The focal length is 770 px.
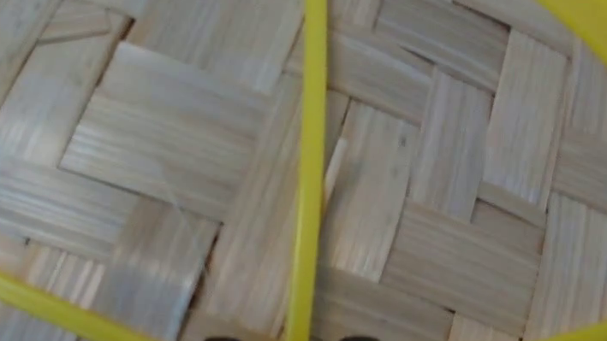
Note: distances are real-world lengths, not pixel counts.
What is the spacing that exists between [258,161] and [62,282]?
0.123ft

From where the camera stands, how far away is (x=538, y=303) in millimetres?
127

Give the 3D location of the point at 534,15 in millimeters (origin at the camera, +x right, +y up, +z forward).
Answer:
(42, 28, 144)

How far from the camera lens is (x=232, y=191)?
0.418ft

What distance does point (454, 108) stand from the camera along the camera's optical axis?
138 mm

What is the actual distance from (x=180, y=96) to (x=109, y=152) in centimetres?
1.6

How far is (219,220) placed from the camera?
0.13 m

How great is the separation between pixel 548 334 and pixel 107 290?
0.232ft

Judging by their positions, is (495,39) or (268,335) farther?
(495,39)

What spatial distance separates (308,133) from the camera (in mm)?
131

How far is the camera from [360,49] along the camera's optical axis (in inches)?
5.44

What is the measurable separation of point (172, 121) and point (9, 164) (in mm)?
27

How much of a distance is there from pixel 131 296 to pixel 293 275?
0.086ft

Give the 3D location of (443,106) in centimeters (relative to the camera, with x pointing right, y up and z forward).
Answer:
(2.5, 1.1, 13.8)

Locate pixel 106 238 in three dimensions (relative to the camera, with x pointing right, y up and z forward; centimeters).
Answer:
(-3.2, -1.1, 12.5)

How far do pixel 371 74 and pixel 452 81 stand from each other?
0.01 metres

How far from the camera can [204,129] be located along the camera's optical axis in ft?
0.43

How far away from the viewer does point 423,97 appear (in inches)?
5.43

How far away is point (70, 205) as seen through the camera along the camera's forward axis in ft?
0.41
